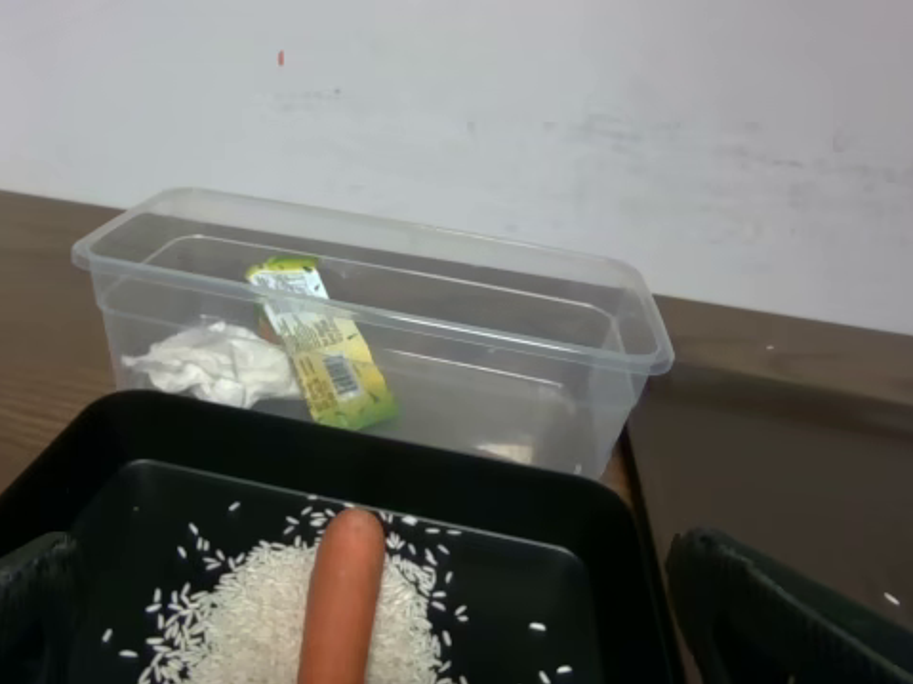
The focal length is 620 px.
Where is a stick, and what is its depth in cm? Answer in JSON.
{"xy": [344, 601], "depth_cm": 24.2}
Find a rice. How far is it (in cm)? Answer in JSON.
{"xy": [250, 610], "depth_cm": 26.4}
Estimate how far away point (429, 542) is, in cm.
31.1
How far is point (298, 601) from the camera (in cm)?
26.9
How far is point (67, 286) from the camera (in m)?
0.500
